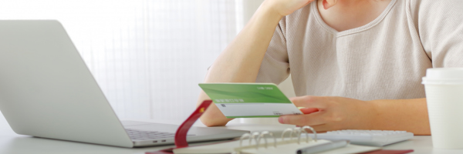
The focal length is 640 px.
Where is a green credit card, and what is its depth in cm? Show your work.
Location: (249, 99)
Edges: (199, 85), (302, 112)
Size in the image = sqrt((302 - 199)^2 + (112 - 85)^2) = 106 px
Physical size: about 10.9 cm
Depth = focal length * physical size / size in the image = 640 * 10.9 / 106 = 65.8 cm
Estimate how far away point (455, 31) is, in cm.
83.2
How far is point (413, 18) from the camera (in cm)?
92.9
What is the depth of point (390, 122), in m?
0.750
